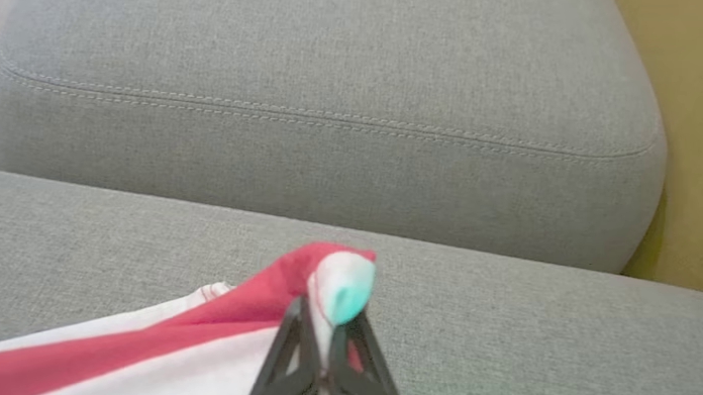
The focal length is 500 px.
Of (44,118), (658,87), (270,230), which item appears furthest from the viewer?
(658,87)

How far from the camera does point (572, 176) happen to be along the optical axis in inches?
15.39

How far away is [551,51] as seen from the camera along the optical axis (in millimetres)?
447

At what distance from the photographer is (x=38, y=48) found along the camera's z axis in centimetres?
38.0

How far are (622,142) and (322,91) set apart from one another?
0.236 meters

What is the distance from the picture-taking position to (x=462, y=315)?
0.229m

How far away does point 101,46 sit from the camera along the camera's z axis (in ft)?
1.243

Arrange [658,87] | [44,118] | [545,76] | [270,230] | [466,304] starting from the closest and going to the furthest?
[466,304]
[270,230]
[44,118]
[545,76]
[658,87]

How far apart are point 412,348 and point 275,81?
0.238m

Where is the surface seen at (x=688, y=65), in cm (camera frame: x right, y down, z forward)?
(28.9, -11.2, 45.9)

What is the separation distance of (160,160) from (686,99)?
43.4 cm

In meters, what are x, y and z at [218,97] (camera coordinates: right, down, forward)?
(-0.096, -0.071, 0.366)

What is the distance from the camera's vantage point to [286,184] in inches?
14.70

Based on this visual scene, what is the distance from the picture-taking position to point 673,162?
44.0 cm

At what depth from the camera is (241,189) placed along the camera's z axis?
372 millimetres

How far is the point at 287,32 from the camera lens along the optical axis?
40.2cm

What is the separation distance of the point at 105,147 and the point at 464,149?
0.261 m

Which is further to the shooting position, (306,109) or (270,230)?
(306,109)

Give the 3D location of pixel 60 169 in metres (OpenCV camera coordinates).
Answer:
(-0.218, -0.022, 0.365)

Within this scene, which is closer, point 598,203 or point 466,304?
point 466,304

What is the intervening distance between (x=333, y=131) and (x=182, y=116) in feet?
0.359

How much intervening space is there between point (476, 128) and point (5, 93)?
0.349 m

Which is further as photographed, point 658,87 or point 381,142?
point 658,87
